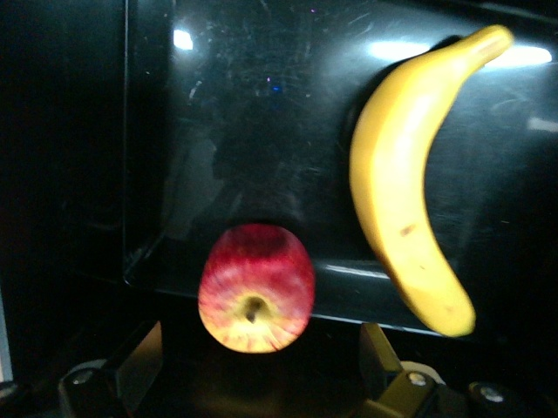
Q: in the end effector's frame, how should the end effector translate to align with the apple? Left: 0.3cm, up: 2.4cm.
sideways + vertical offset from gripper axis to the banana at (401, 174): Right: 7.4cm, up: 8.1cm.
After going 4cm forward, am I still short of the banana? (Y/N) N.
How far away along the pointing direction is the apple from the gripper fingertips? 0.9cm.
